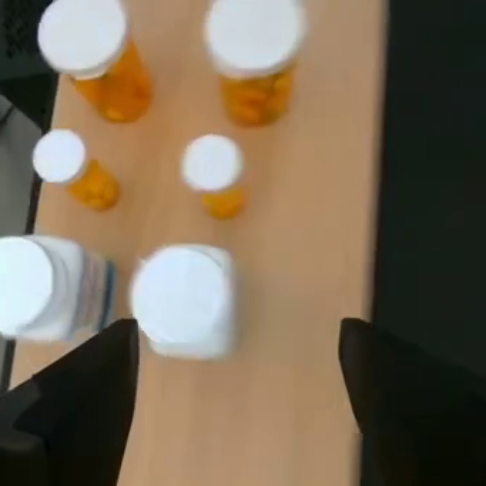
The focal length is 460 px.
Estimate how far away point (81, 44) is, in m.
0.225
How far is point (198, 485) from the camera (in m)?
0.248
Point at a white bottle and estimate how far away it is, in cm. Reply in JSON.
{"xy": [39, 282], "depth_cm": 19.1}
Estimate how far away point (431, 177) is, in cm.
29.8
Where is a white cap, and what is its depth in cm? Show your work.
Location: (254, 27)
Edge pixels: (205, 39), (302, 39)
Size in the image = 302 - 205 = 97 px
Real size: about 4.4 cm
Depth = focal length * real size / size in the image = 460 * 4.4 / 97 = 20.9 cm
